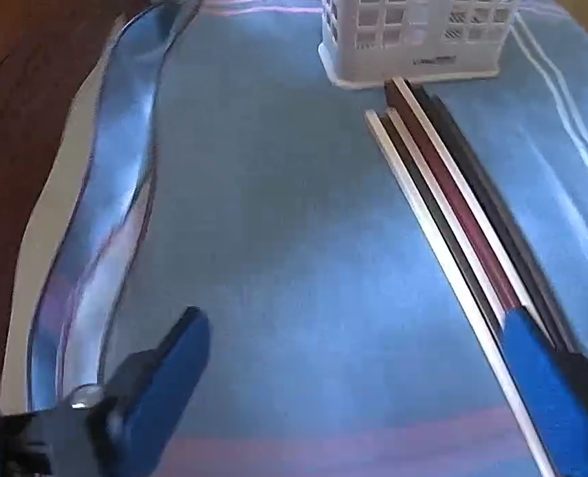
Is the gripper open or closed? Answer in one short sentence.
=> The gripper is open.
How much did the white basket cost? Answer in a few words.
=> Can't tell from the photo.
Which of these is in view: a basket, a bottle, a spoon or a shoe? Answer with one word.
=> Basket
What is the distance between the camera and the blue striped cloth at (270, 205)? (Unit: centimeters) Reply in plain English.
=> The camera is 20.6 cm from the blue striped cloth at (270, 205).
